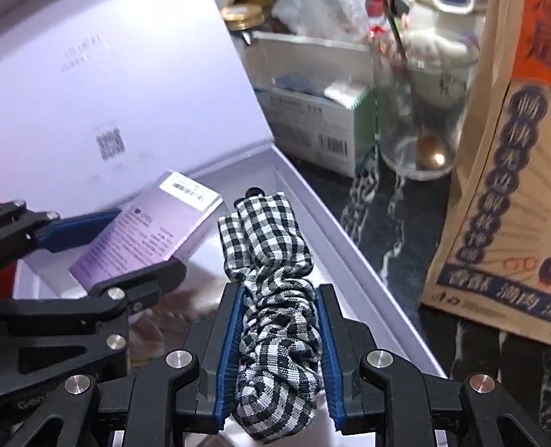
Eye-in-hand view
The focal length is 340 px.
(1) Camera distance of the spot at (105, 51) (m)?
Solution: 0.215 m.
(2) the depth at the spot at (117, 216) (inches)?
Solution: 7.4 in.
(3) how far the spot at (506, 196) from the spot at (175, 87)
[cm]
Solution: 21.9 cm.
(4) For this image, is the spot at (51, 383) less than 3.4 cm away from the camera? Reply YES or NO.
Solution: NO.
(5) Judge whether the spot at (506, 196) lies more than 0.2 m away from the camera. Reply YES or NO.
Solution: NO.
